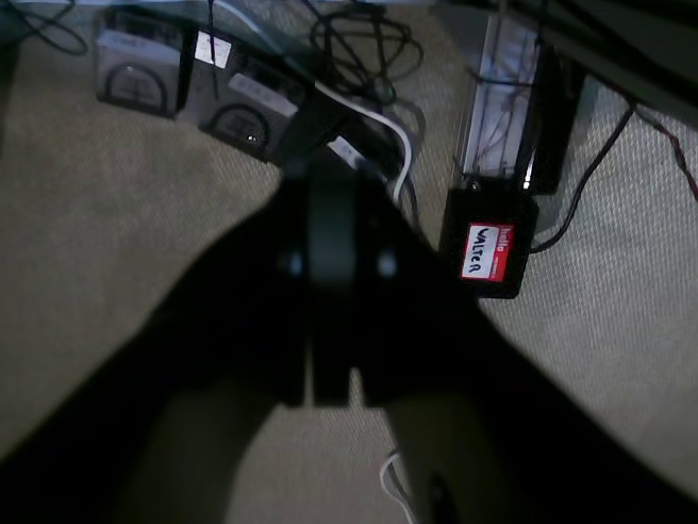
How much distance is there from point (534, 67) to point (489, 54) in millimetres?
49

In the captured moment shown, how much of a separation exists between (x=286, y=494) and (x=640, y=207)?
781 millimetres

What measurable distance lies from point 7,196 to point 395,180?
520 millimetres

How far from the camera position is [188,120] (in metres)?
0.683

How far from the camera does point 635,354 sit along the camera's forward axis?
0.949 metres

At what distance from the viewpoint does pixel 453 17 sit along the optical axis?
610 millimetres

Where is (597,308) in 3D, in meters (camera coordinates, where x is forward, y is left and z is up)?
(0.905, -0.378, -0.069)

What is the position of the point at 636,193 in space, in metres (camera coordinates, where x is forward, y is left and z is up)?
(0.807, -0.395, 0.096)

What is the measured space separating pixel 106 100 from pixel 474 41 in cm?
42.4

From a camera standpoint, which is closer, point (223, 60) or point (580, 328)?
point (223, 60)

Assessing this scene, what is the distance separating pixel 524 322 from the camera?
36.21 inches

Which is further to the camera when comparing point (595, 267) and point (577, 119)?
point (595, 267)

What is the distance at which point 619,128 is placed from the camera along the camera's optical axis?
0.759 meters

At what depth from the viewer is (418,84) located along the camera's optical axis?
67.3 cm

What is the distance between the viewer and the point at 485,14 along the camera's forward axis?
0.565 meters

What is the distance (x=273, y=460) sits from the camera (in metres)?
1.052

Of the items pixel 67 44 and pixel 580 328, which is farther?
pixel 580 328

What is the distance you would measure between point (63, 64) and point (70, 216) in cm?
20.9

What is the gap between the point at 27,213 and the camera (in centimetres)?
77.2

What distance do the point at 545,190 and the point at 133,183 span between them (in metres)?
0.517

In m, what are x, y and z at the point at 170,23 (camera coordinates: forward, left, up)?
(0.620, 0.198, 0.264)
